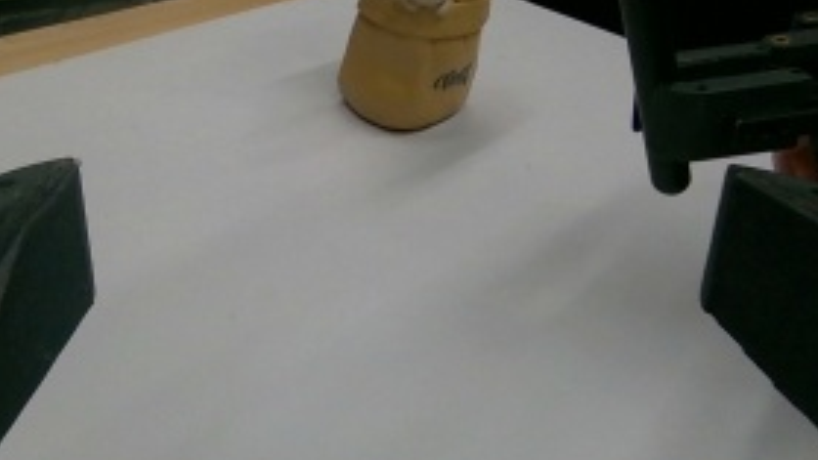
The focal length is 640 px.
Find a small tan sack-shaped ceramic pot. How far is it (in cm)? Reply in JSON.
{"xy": [411, 65], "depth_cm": 35.0}
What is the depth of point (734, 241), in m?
0.084
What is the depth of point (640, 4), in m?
0.171
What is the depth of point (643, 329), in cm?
26.5
